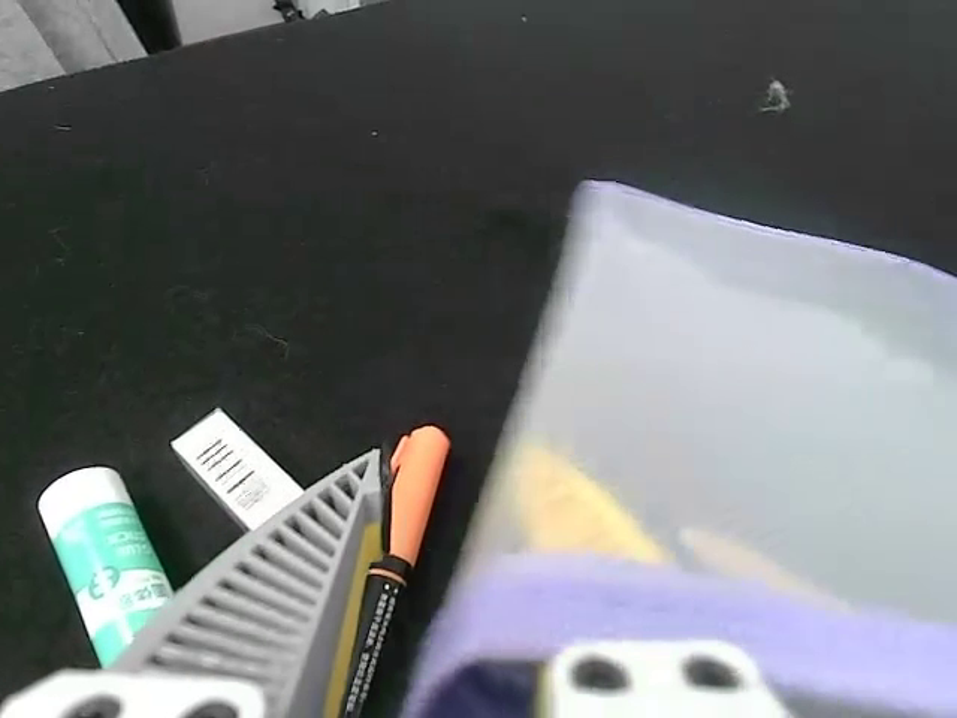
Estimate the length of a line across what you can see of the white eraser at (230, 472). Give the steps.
Actual size ≈ 1.7 cm
Edge pixels: (211, 490), (259, 446)
Size in pixels = √((259 − 211)² + (490 − 446)²) = 65 px
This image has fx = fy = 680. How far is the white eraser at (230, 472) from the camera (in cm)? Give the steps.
Depth = focal length × actual size ÷ size in pixels = 680 × 1.7 ÷ 65 = 17.8 cm
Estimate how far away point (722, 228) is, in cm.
27.6
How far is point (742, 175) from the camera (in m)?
0.301
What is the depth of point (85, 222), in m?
0.268
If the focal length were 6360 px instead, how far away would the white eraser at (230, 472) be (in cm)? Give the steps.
Depth = focal length × actual size ÷ size in pixels = 6360 × 1.7 ÷ 65 = 166.3 cm
